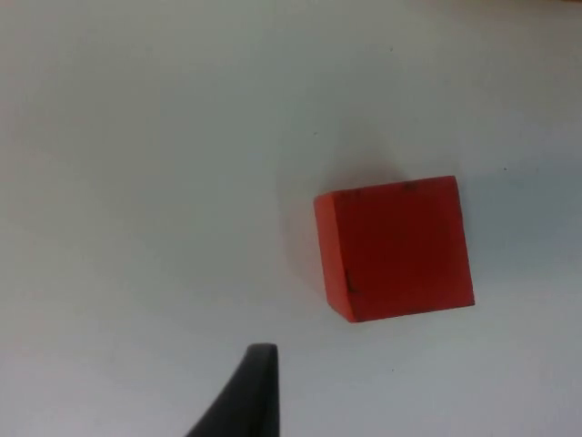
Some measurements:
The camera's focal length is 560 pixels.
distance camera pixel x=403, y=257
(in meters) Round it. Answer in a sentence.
The camera is separated from pixel x=403, y=257 by 0.21 m.
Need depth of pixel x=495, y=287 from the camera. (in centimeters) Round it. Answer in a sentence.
Looking through the camera, pixel x=495, y=287 is about 26 cm away.
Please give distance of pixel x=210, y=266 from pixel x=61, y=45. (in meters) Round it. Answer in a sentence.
From pixel x=210, y=266 to pixel x=61, y=45 it is 0.12 m.
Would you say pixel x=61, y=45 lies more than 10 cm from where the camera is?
Yes.
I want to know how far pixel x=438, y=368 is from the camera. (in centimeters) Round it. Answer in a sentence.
Pixel x=438, y=368 sits 26 cm from the camera.
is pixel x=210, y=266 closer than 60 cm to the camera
Yes.
